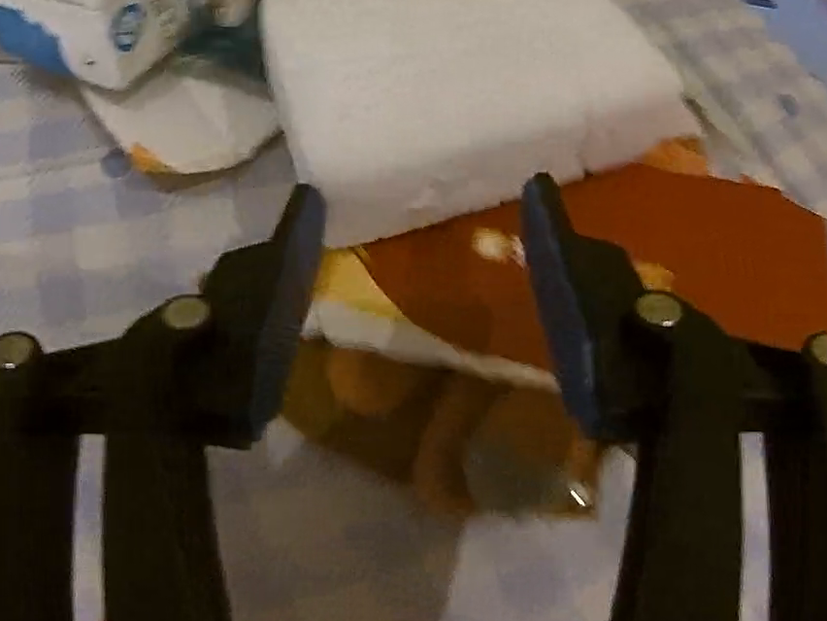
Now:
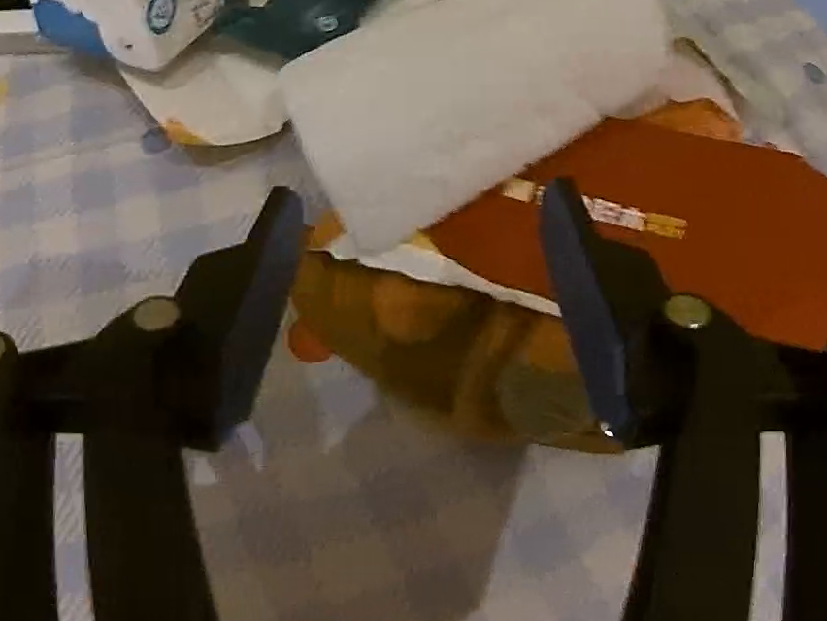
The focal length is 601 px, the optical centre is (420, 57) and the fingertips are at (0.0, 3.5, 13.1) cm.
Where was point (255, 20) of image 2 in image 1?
[223, 41]
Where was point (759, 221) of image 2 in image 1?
[745, 258]
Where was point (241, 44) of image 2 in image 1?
[208, 65]
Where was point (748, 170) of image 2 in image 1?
[729, 205]
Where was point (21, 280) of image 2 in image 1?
out of view
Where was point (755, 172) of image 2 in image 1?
[736, 207]
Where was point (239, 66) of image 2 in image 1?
[206, 88]
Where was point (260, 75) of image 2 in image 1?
[229, 98]
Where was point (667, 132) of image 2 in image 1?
[647, 169]
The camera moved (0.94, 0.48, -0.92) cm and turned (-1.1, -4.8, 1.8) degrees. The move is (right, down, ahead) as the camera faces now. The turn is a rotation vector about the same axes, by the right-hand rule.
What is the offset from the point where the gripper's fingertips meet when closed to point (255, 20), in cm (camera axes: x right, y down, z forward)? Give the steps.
Same point in image 1: (223, 41)
Lens distortion: too large to triangulate
Depth by eye ≈ 20.6 cm
Right of the camera = (x - centre x) * depth / focal length = (255 - 420) * 20.6 / 601 = -5.7 cm
Down from the camera = (y - centre y) * depth / focal length = (20 - 57) * 20.6 / 601 = -1.3 cm
Offset = (right, down, depth) - fingertips = (-5.7, -1.3, 20.6) - (0.0, 3.5, 13.1) = (-5.7, -4.8, 7.5) cm
Between the fingers? no
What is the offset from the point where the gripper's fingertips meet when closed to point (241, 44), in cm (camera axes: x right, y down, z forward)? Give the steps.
Same point in image 1: (208, 65)
Lens distortion: too large to triangulate
Depth by eye ≈ 21.2 cm
Right of the camera ≈ -6.5 cm
Down from the camera ≈ -0.5 cm
Offset = (right, down, depth) - fingertips = (-6.5, -0.5, 21.2) - (0.0, 3.5, 13.1) = (-6.5, -4.0, 8.1) cm
Between the fingers? no
